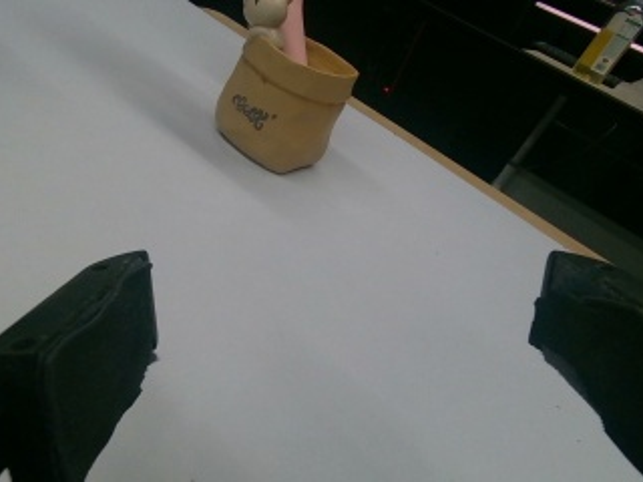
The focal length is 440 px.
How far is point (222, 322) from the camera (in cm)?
18.9
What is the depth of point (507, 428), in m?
0.200
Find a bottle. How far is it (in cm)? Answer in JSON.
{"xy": [609, 39], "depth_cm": 108.5}
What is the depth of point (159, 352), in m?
0.166
